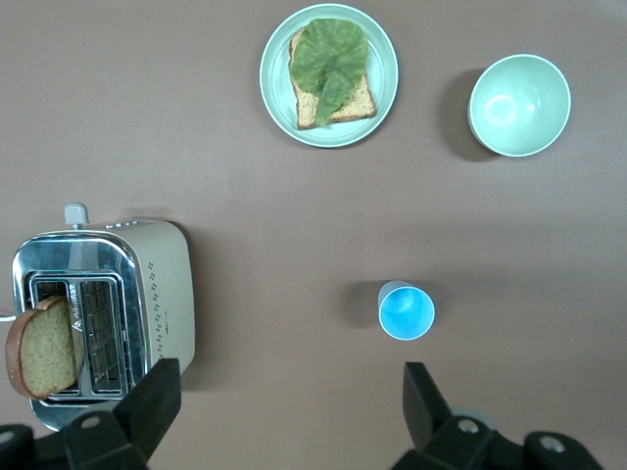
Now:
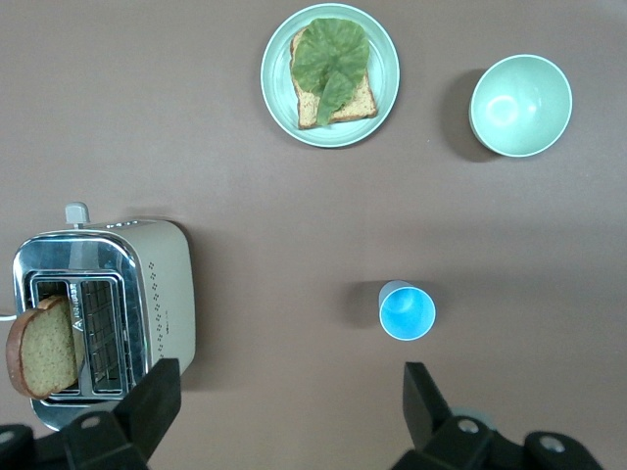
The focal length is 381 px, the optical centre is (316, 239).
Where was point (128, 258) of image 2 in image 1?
[128, 259]
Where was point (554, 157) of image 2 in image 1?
[552, 156]
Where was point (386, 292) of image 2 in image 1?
[385, 292]
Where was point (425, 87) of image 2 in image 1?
[424, 87]
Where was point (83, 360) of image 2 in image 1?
[83, 361]
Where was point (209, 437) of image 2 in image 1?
[208, 437]
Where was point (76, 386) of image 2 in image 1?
[76, 386]
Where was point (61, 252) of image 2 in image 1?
[60, 252]
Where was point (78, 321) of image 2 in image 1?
[78, 322]
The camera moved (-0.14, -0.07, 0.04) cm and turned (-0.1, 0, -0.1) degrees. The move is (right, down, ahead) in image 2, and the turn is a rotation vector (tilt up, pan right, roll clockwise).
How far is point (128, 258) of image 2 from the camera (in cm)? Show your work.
Same point in image 1: (128, 259)
Lens distortion: small
Without the rotation = (128, 259) rotated by (0.1, 0, 0.1) degrees = (128, 258)
Disparity in x = 128 - 128 = 0 px, too small to triangulate
Estimated depth ≈ 43.3 cm
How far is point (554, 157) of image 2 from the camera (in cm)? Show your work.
Same point in image 1: (552, 156)
Lens distortion: small
Without the rotation = (552, 156) rotated by (0.1, 0, 0.1) degrees = (552, 156)
Disparity in x = 552 - 554 = -2 px, too small to triangulate
Estimated depth ≈ 57.3 cm
